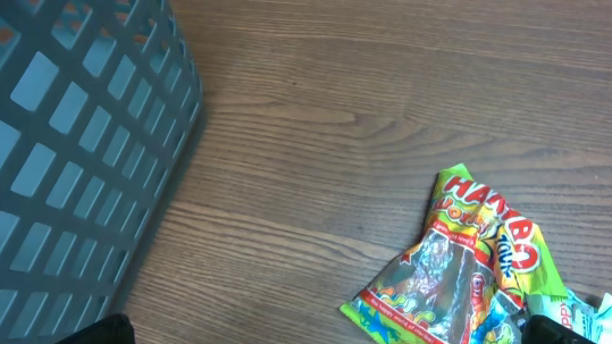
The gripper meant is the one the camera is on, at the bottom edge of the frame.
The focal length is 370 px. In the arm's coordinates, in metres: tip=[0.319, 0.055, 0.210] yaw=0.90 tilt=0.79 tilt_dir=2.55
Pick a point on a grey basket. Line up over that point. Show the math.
Grey basket: at (80, 94)
Where the gripper would land: (342, 335)
Error right in the image ≈ -0.136 m
Error up in the image ≈ 0.122 m
Image right, in the arm's axes = (cos(yaw), sin(yaw)) = (cos(0.90), sin(0.90)) = (0.622, 0.783)
Image up, in the arm's axes = (-sin(yaw), cos(yaw)) = (-0.783, 0.622)
Move = error right · image right + error up · image up = -0.136 · (0.622, 0.783) + 0.122 · (-0.783, 0.622) = (-0.180, -0.031) m
Goal = tip + move = (0.319, 0.055) + (-0.180, -0.031) = (0.139, 0.024) m
Length of the move = √((-0.180)² + (-0.031)²) = 0.183 m
Lined up to begin with (within 0.02 m)? 0.183 ≥ 0.02, so no
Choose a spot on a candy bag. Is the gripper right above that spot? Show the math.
Candy bag: at (438, 307)
Where the gripper would land: (342, 335)
Error right in the image ≈ 0.071 m
Error up in the image ≈ 0.020 m
Image right, in the arm's axes = (cos(yaw), sin(yaw)) = (cos(0.90), sin(0.90)) = (0.622, 0.783)
Image up, in the arm's axes = (-sin(yaw), cos(yaw)) = (-0.783, 0.622)
Move = error right · image right + error up · image up = 0.071 · (0.622, 0.783) + 0.020 · (-0.783, 0.622) = (0.029, 0.068) m
Goal = tip + move = (0.319, 0.055) + (0.029, 0.068) = (0.348, 0.123) m
Length of the move = √(0.029² + 0.068²) = 0.074 m
Lined up (within 0.02 m)? 0.074 ≥ 0.02, so no
